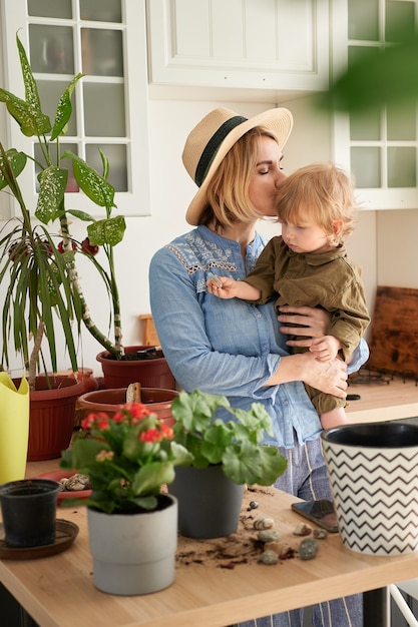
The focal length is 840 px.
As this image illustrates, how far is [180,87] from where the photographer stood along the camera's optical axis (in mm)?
2930

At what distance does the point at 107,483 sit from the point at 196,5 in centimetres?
210

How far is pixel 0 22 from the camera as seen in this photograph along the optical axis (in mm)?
2570

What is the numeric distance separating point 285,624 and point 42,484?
0.76 metres

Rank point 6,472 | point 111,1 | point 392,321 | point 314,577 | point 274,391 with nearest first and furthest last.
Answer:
point 314,577, point 6,472, point 274,391, point 111,1, point 392,321

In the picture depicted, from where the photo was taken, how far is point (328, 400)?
75.3 inches

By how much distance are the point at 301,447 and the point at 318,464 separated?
0.21ft

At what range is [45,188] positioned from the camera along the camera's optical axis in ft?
7.10

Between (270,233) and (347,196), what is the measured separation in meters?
1.67

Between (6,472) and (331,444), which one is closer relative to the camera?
(331,444)

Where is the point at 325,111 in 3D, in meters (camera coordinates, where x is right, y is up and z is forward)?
(0.04, 0.08, 0.32)

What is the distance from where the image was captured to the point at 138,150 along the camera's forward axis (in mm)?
2773

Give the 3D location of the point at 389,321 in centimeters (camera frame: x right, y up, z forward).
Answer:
(78, -3, 367)

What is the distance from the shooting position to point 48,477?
1667mm

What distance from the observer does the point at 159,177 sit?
3293mm

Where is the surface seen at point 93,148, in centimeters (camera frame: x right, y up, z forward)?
(-38, 54, 275)

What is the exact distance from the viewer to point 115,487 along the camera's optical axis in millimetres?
1029

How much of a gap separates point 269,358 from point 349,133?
4.82 feet

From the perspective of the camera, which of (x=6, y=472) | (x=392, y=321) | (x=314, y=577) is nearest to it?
(x=314, y=577)

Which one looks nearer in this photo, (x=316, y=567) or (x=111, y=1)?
(x=316, y=567)

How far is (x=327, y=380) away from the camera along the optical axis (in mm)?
1853

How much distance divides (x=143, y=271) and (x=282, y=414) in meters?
1.49

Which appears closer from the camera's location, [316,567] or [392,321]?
[316,567]
